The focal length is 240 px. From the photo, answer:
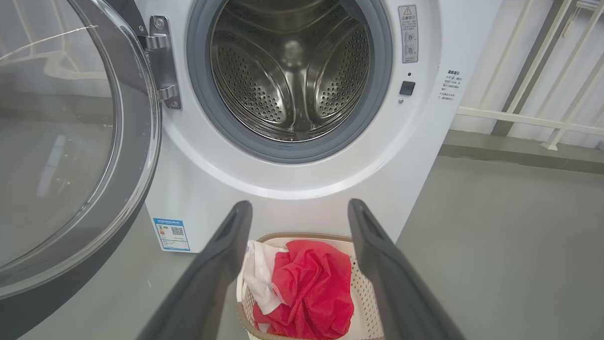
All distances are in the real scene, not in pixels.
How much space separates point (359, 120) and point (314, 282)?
31.6cm

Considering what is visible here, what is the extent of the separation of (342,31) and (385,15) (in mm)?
353

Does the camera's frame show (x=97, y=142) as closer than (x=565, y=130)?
Yes

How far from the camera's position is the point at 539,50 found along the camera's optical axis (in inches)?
48.14

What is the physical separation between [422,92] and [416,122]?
0.052m

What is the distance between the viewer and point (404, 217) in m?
0.561

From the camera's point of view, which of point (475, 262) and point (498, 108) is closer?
point (475, 262)

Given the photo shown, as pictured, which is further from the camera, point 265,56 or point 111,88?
point 265,56

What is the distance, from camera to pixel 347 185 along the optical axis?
51.6 centimetres

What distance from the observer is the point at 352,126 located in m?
0.468

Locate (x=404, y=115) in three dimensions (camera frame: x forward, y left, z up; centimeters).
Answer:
(45.5, -19.2, 10.1)

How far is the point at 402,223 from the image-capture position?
57.3 centimetres

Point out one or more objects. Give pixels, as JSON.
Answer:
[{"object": "door", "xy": [55, 143]}]

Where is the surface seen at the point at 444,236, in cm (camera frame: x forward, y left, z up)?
(81.2, -49.2, -23.0)

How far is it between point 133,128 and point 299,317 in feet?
1.341

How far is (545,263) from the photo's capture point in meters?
0.741

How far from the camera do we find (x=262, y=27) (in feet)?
2.285

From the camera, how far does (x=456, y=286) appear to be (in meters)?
0.644
